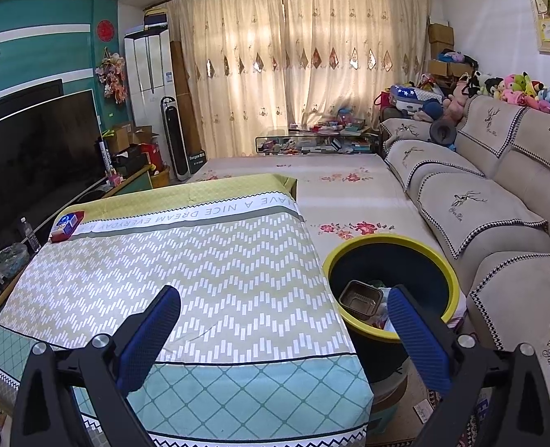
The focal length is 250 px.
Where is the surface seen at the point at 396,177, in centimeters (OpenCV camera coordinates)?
(94.4, -35.7, 177.6)

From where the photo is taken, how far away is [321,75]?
239.5 centimetres

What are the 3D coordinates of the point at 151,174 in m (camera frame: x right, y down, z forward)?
(-1.226, -0.475, 2.258)

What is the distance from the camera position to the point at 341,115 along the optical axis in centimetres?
255.0

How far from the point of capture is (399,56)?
204.3 centimetres

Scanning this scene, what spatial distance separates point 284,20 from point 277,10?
0.150 metres

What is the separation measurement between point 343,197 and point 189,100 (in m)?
2.200

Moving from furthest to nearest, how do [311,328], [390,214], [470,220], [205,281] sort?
[390,214] > [470,220] > [205,281] > [311,328]

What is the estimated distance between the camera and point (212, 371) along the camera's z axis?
0.700 feet

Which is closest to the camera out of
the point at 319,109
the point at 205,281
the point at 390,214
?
the point at 205,281

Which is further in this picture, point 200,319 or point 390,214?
point 390,214

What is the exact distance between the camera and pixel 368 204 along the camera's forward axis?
1493 millimetres

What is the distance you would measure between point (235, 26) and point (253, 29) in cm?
20.8

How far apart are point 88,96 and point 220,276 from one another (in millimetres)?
2229

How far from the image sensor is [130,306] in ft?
0.949

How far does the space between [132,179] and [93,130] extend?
601 millimetres

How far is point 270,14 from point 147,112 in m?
1.715

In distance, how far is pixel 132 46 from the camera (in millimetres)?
1821

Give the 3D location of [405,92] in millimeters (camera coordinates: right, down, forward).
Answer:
(1144, -1155, 1782)

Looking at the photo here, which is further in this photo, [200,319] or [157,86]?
[157,86]

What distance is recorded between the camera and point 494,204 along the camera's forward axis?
793mm

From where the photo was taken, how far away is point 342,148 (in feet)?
7.816

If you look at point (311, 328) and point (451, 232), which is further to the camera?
point (451, 232)
